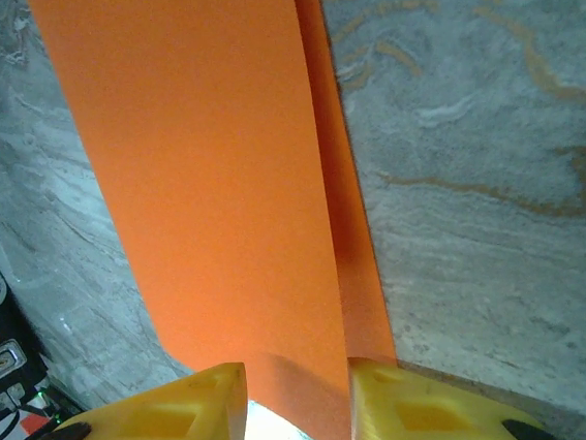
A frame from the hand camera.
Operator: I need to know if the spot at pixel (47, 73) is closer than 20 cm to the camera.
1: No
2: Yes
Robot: 2
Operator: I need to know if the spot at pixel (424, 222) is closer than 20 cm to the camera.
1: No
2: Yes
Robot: 2
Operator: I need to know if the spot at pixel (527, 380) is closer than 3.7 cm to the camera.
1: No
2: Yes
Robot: 1
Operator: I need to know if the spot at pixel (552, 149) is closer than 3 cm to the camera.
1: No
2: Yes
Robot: 1
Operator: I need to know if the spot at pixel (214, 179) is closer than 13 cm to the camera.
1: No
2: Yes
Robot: 2
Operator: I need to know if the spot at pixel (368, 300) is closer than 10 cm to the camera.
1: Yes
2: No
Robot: 1
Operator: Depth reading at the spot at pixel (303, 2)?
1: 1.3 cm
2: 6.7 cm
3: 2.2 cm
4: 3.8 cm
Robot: 2
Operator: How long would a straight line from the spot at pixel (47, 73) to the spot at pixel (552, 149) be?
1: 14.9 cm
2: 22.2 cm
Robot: 1
